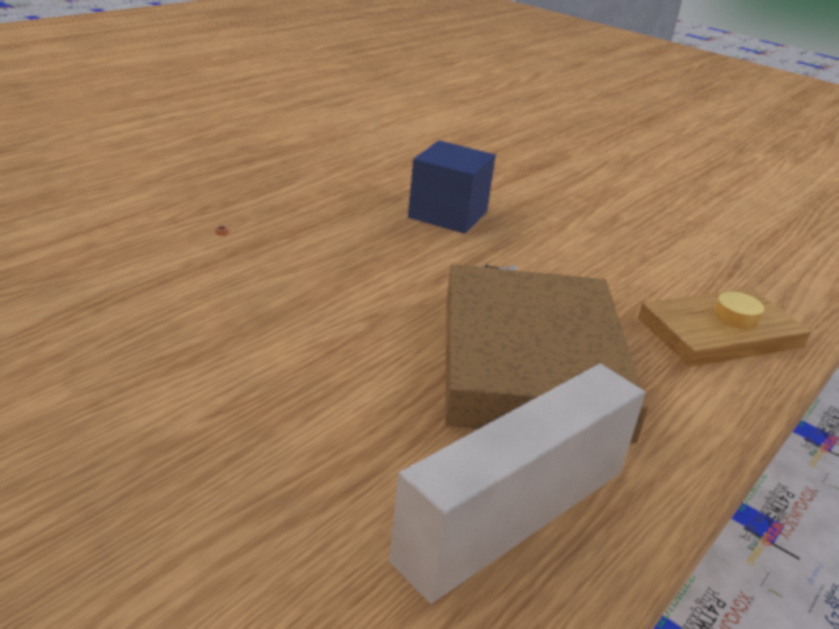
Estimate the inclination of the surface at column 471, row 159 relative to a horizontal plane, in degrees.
0 degrees
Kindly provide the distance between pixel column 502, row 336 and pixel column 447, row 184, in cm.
21.2 cm
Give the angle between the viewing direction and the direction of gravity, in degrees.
58 degrees
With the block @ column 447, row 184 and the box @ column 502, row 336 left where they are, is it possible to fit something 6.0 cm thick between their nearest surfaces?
yes
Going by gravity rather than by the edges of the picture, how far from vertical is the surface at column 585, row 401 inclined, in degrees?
90 degrees
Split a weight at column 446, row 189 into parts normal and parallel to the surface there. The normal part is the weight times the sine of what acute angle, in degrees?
0 degrees
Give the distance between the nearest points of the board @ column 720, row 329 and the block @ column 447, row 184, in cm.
17.3 cm
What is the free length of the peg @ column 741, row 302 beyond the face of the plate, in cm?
1.3 cm
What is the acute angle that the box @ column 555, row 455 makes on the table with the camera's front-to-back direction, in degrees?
45 degrees
